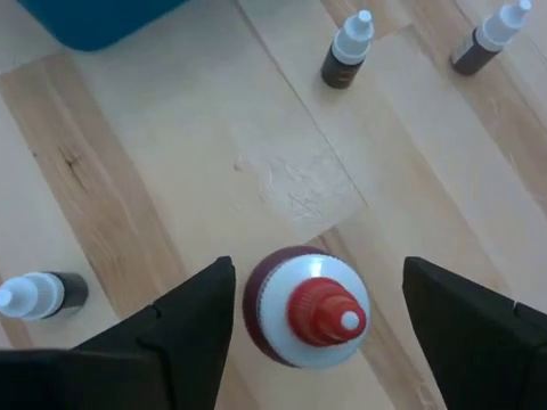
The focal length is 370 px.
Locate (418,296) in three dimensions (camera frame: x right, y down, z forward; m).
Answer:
(0.038, 0.024, 0.095)

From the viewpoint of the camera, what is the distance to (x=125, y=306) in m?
0.173

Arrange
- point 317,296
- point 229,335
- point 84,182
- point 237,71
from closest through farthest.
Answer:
point 317,296 < point 229,335 < point 84,182 < point 237,71

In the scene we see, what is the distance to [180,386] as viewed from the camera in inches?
2.59

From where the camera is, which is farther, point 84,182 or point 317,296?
point 84,182

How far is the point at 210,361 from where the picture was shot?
0.268 ft

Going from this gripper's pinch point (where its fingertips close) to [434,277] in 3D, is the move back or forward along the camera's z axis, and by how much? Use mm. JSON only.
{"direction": "back", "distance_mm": 21}

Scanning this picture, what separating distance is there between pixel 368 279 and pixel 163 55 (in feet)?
0.526

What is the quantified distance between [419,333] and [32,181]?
0.597 feet

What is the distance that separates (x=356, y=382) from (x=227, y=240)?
0.092 meters

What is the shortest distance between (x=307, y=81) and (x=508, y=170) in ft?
0.413

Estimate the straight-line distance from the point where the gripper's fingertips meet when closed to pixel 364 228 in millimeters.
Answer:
90

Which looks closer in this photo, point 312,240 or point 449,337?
point 449,337

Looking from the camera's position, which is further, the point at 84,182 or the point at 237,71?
the point at 237,71

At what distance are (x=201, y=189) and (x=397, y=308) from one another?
11.5 centimetres

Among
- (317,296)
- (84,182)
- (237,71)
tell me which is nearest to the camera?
(317,296)

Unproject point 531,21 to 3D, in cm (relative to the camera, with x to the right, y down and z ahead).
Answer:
(16.5, -11.8, 23.0)

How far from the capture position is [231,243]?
0.603ft

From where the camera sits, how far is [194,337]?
72 mm

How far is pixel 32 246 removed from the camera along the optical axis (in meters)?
0.175

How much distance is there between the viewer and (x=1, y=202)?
17.8cm

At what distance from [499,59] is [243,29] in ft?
0.514

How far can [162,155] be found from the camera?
0.190 metres

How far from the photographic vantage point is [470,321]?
2.87 inches

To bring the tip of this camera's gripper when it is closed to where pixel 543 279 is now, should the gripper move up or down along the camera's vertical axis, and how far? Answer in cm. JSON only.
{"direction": "down", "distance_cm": 2.1}

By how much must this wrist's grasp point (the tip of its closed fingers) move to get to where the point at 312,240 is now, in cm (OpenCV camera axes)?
(0.6, -0.1, 7.9)

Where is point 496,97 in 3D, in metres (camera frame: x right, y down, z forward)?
(0.133, -0.064, 0.217)
